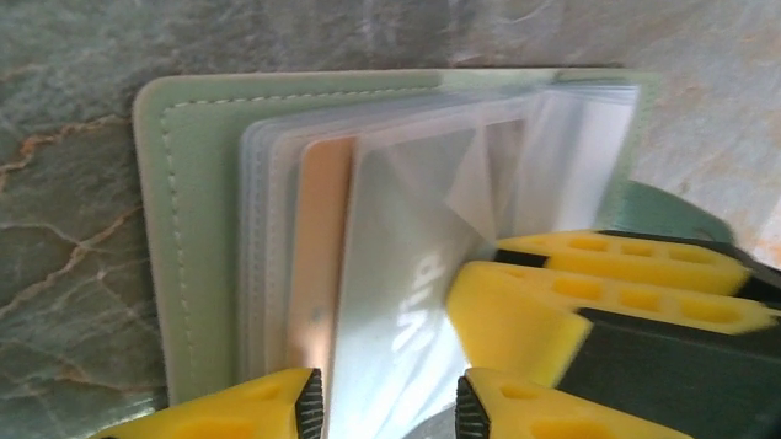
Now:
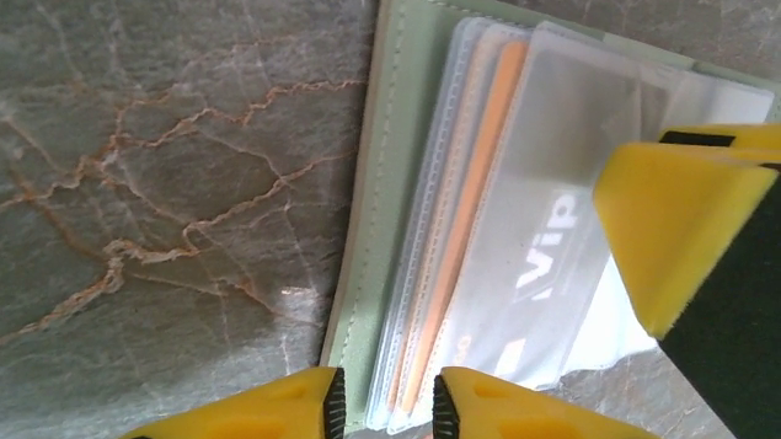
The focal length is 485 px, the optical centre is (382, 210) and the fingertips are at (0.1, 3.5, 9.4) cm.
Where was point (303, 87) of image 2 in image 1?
[77, 129]
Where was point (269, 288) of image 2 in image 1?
[107, 366]
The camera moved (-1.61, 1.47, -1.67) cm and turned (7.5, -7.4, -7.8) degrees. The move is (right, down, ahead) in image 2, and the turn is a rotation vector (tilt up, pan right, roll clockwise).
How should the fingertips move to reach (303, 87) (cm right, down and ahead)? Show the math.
Same point in image 1: (77, 129)
Lens distortion: small
Corrected for the turn = (77, 129) rotated by (-7.5, 7.4, 7.8) degrees = (171, 163)
Parallax in x = 171 − 303 = -132 px
Pixels from centre = 171 − 382 = -211 px
Depth = (focal length × move right − pixels from centre × move ahead) ÷ parallax = (485 × (-1.61) − (-211) × (-1.67)) ÷ (-132) = (-780.85 − 352.37) ÷ (-132) = -1133.22 ÷ (-132) = 8.6 cm
Right of the camera = (x − centre x) × depth ÷ focal length = (303 − 382) × 8.6 ÷ 485 = -1.4 cm
Down from the camera = (y − centre y) × depth ÷ focal length = (87 − 210) × 8.6 ÷ 485 = -2.2 cm
Offset = (right, down, depth) − fingertips = (-1.4, -2.2, 8.6) − (0.1, 3.5, 9.4) = (-1.5, -5.7, -0.8) cm
Is that point where the fingertips would close? no
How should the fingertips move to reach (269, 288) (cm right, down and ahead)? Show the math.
Same point in image 1: (107, 366)
Lens distortion: small
Corrected for the turn = (107, 366) rotated by (-7.5, 7.4, 7.8) degrees = (152, 392)
Parallax in x = 152 − 269 = -117 px
Pixels from centre = 152 − 382 = -230 px
Depth = (focal length × move right − pixels from centre × move ahead) ÷ parallax = (485 × (-1.61) − (-230) × (-1.67)) ÷ (-117) = (-780.85 − 384.1) ÷ (-117) = -1164.95 ÷ (-117) = 10.0 cm
Right of the camera = (x − centre x) × depth ÷ focal length = (269 − 382) × 10.0 ÷ 485 = -2.3 cm
Down from the camera = (y − centre y) × depth ÷ focal length = (288 − 210) × 10.0 ÷ 485 = 1.6 cm
Offset = (right, down, depth) − fingertips = (-2.3, 1.6, 10.0) − (0.1, 3.5, 9.4) = (-2.4, -1.9, 0.6) cm
Is that point where the fingertips would close? maybe
